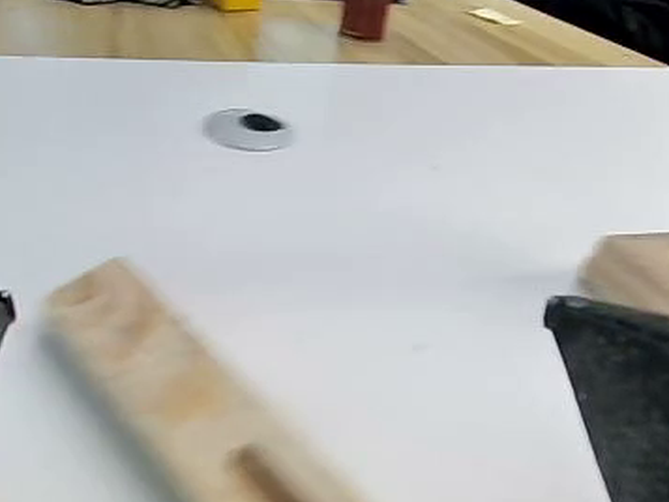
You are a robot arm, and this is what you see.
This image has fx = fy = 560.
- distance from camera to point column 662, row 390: 3.0 inches.
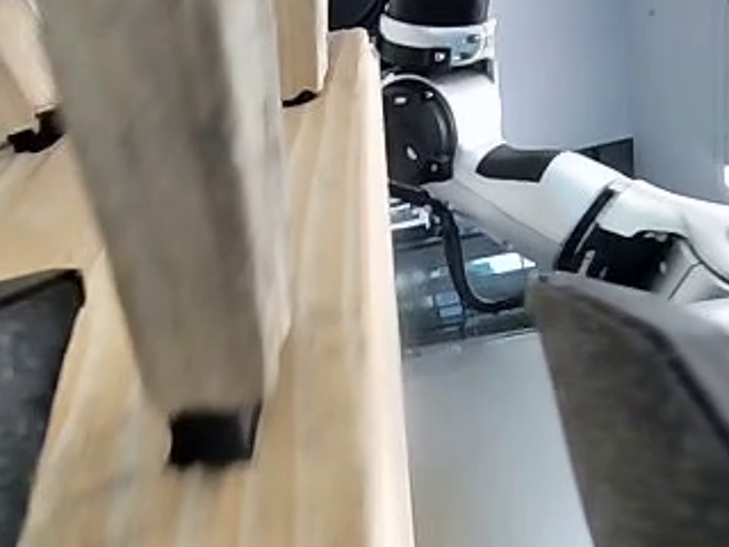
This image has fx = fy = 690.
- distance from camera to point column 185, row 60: 2.3 inches.
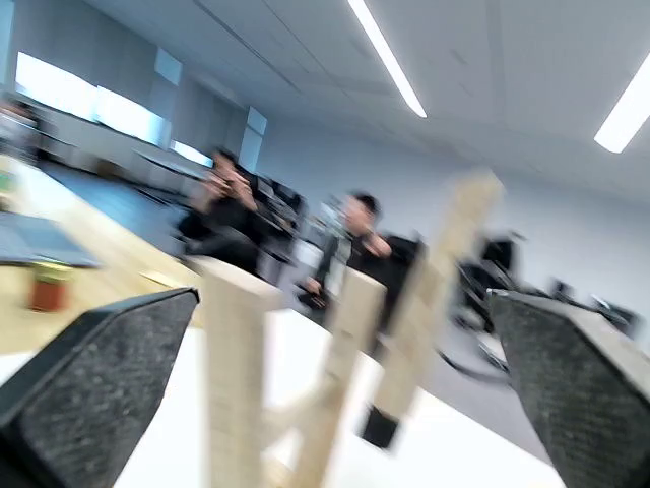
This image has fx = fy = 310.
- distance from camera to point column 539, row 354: 2.7 inches.
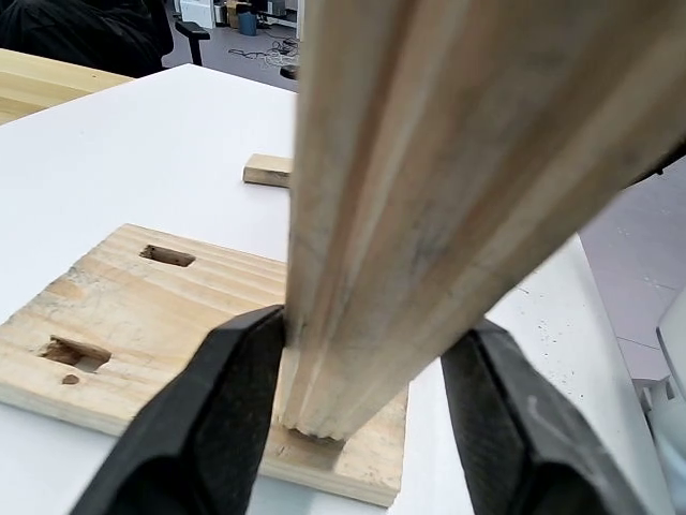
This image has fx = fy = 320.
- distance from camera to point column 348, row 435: 5.8 inches.
